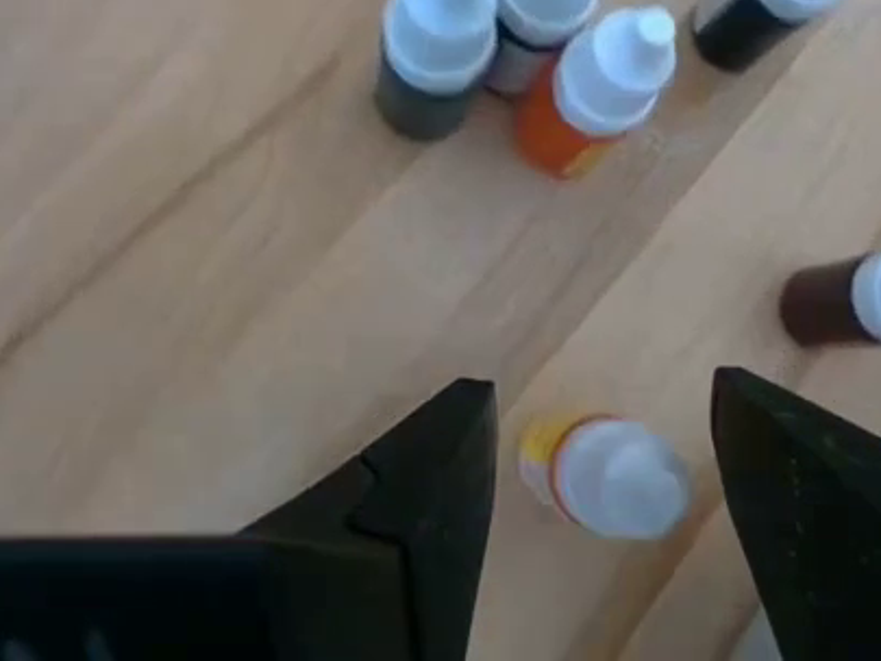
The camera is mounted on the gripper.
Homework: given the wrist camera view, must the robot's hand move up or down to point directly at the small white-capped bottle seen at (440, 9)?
up
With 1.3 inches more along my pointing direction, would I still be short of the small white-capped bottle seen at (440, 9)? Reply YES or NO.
NO.
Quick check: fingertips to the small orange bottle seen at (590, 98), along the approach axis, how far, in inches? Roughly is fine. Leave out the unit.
1
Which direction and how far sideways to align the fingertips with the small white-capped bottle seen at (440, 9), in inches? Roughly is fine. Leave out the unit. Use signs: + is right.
-1
